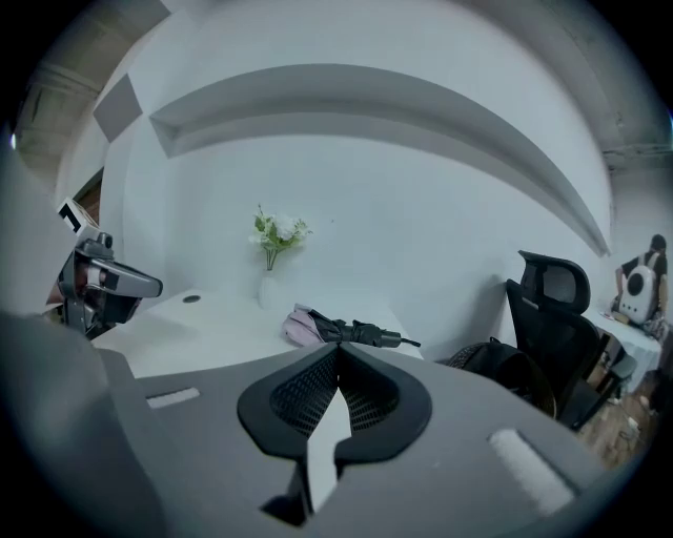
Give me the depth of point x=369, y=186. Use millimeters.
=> The camera is 464 millimeters from point x=369, y=186.
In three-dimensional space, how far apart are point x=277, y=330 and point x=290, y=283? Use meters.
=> 0.184 meters
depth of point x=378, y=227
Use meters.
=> 0.489 meters, roughly.
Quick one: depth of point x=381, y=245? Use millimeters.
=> 500 millimeters.
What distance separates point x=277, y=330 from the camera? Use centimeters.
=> 37.2 centimeters, roughly.
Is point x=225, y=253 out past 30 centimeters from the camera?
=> Yes.
